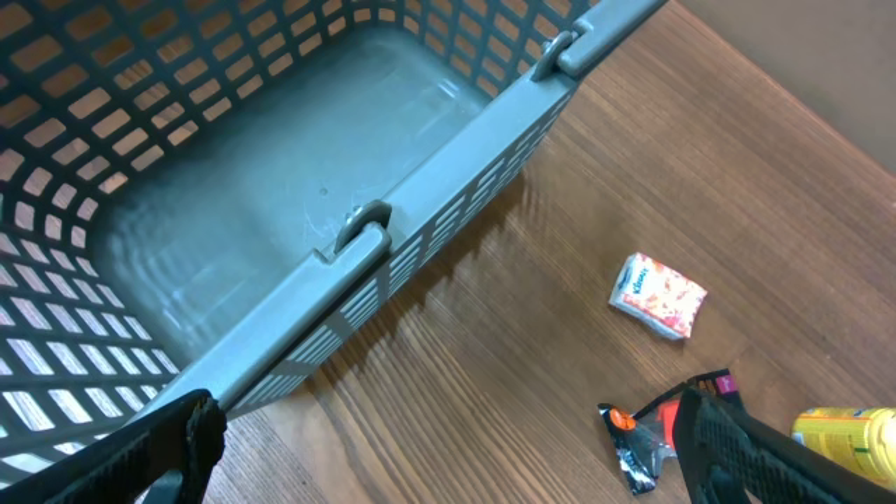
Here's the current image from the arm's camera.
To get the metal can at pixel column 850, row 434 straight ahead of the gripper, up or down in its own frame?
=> Go down.
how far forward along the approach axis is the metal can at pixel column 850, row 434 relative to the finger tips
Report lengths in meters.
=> Still 0.178 m.
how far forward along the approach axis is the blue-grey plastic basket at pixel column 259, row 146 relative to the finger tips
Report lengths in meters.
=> Still 0.348 m.
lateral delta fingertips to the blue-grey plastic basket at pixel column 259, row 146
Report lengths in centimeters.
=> Around 17.5 cm left.
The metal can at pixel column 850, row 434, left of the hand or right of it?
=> Right!
